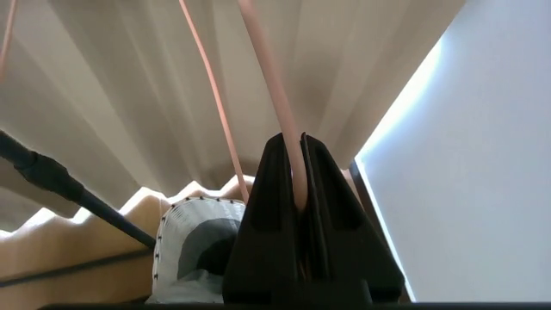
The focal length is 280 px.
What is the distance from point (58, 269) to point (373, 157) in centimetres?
113.1

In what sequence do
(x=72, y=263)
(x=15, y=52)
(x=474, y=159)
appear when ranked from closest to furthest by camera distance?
(x=15, y=52) → (x=474, y=159) → (x=72, y=263)

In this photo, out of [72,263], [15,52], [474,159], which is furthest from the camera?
[72,263]

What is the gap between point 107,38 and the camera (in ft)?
1.62

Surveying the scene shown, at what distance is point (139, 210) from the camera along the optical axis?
101.4 centimetres

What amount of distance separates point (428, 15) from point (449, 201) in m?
0.45

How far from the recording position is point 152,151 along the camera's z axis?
2.793 ft

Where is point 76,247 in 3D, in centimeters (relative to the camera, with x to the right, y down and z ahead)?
(-66.2, 31.5, 94.0)

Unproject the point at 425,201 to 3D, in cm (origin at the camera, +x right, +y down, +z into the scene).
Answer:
(43.4, 13.3, 79.0)

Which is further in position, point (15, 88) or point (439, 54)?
point (439, 54)

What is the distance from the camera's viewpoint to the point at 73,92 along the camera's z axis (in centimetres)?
56.6

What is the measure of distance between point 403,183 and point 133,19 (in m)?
0.83

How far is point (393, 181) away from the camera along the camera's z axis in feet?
3.02

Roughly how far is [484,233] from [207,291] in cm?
63.4

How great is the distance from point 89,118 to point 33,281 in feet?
2.12

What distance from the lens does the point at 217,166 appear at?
1.04 meters

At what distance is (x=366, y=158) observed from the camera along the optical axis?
3.504 ft

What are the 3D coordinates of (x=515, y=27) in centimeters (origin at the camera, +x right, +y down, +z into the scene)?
(44.3, -23.2, 50.8)

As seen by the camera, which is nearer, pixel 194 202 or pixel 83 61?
pixel 83 61

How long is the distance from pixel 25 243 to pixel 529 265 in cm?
138.4

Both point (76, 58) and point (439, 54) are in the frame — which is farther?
point (439, 54)

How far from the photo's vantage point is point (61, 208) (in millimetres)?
943

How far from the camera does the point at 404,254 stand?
91.2cm
